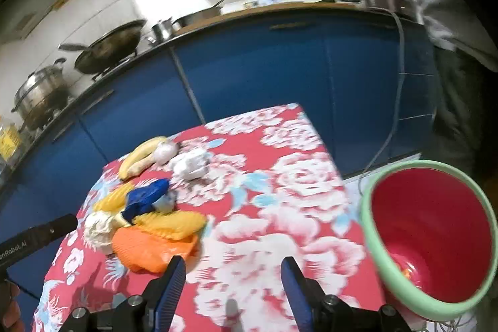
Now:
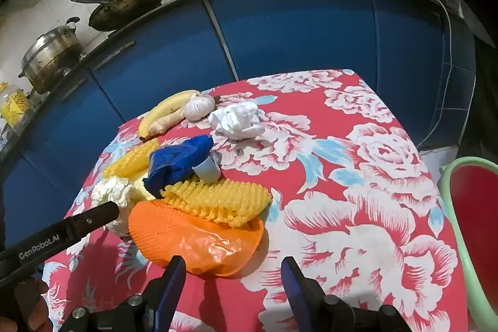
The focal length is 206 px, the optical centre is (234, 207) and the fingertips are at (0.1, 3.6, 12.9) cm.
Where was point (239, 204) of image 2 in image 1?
[179, 225]
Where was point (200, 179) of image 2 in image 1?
[160, 211]
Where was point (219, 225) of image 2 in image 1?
[168, 240]
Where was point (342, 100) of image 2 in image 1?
[277, 135]
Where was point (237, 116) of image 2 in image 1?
[186, 162]
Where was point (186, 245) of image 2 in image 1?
[147, 254]
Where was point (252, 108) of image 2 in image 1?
[200, 154]
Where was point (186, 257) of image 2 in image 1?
[147, 261]
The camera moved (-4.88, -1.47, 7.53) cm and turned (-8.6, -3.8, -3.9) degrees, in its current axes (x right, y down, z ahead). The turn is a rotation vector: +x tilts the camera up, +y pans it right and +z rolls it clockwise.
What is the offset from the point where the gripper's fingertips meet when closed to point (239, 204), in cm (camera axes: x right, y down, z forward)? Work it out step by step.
In image 1: (179, 225)
Lens distortion: small
With the camera's turn undone = (179, 225) rotated by (8.6, 3.8, 3.9) degrees = (193, 191)
Parallax in x = 193 - 239 = -46 px
Pixels from centre = 193 - 234 = -41 px
Depth = (focal length · move right - pixels from centre · move ahead) / parallax = (206 · (-4.88) - (-41) · 7.53) / (-46) = (-1005.28 - (-308.73)) / (-46) = -696.55 / (-46) = 15.1 cm
Right of the camera = (x - centre x) · depth / focal length = (239 - 234) · 15.1 / 206 = 0.4 cm
Down from the camera = (y - centre y) · depth / focal length = (204 - 207) · 15.1 / 206 = -0.2 cm
From the fingertips = (right, down, depth) - fingertips = (0.4, -0.2, 15.1) - (0.1, 3.6, 12.9) = (0.3, -3.8, 2.2) cm
Between the fingers? no
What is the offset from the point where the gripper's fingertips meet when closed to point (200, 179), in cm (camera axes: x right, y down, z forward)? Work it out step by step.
In image 1: (160, 211)
Lens distortion: too large to triangulate
Depth ≈ 19.0 cm
Right of the camera = (x - centre x) · depth / focal length = (200 - 234) · 19.0 / 206 = -3.1 cm
Down from the camera = (y - centre y) · depth / focal length = (179 - 207) · 19.0 / 206 = -2.6 cm
From the fingertips = (right, down, depth) - fingertips = (-3.1, -2.6, 19.0) - (0.1, 3.6, 12.9) = (-3.2, -6.2, 6.1) cm
Between the fingers? no
